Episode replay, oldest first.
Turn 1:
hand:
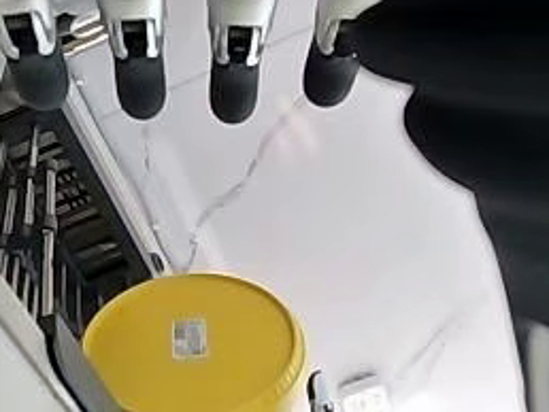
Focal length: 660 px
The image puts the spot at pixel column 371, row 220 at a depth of 0.907 m.
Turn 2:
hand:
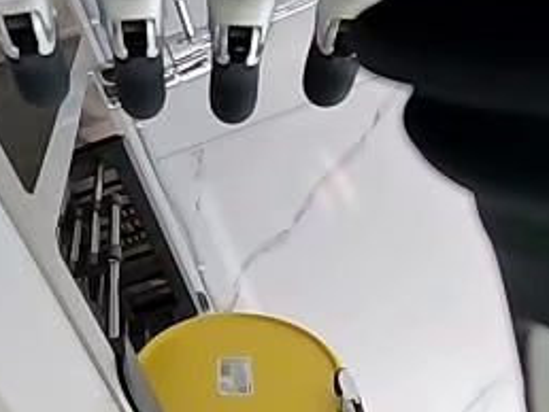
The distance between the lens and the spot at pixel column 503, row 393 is 1.038 m.
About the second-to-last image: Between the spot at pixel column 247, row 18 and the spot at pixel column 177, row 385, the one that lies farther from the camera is the spot at pixel column 177, row 385.
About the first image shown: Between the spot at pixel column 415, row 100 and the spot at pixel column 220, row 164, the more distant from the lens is the spot at pixel column 220, row 164.
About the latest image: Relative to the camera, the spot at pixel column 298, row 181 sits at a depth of 0.822 m.
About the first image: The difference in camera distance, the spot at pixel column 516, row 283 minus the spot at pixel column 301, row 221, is -0.813 m.
